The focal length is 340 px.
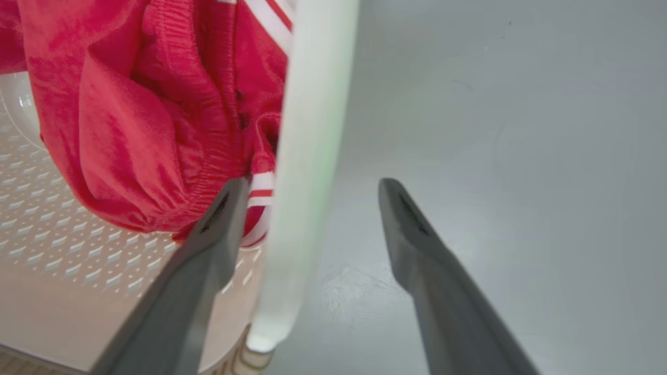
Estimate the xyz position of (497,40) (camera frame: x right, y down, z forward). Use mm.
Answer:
(98, -88, 206)

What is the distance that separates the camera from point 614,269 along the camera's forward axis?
0.258 metres

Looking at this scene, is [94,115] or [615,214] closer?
[94,115]

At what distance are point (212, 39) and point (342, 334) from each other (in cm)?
25.9

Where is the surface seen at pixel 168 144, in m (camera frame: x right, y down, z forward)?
(-0.073, -0.019, 0.143)

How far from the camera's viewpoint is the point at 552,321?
0.281 meters

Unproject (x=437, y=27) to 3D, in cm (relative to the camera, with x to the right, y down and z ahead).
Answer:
(6.3, -9.7, 20.6)

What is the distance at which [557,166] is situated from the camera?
23.2 centimetres

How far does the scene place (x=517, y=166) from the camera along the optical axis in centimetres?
23.4

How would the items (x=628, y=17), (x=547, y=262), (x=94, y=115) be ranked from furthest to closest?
(x=547, y=262) → (x=628, y=17) → (x=94, y=115)

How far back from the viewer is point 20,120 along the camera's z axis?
0.246 meters

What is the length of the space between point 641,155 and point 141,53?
302mm

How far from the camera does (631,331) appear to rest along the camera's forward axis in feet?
0.909

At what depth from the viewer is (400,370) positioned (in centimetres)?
31.6

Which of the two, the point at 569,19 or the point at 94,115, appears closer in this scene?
the point at 94,115

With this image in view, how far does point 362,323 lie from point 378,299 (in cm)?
3.0

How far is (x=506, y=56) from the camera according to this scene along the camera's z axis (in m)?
0.209

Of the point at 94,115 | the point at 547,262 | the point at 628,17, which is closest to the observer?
the point at 94,115

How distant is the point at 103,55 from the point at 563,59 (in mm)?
251

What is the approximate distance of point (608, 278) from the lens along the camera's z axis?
0.262m

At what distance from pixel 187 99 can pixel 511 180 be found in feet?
0.694

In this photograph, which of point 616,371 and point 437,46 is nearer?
point 437,46

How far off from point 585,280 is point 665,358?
0.109m
